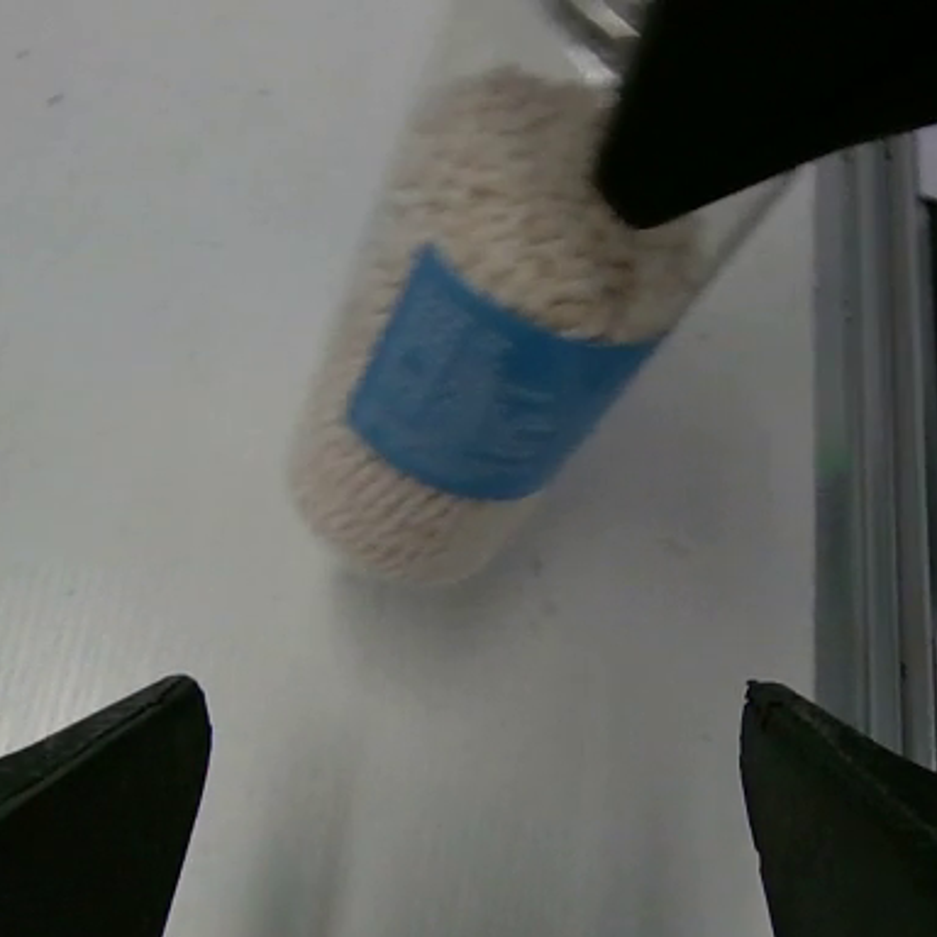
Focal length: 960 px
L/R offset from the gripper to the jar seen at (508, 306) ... right by 0.6 cm
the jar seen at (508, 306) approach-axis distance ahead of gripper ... 5.0 cm
